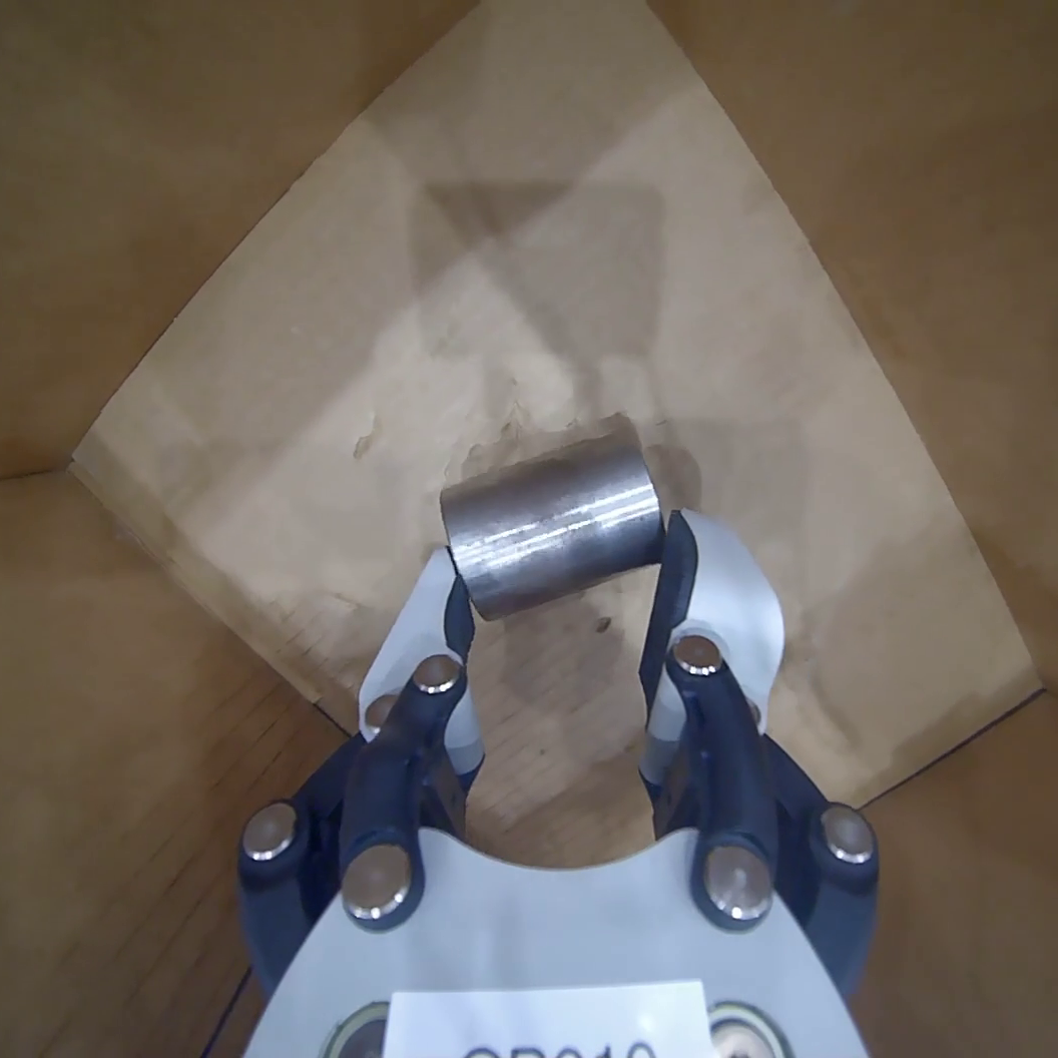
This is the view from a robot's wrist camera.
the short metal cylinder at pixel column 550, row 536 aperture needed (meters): 0.034
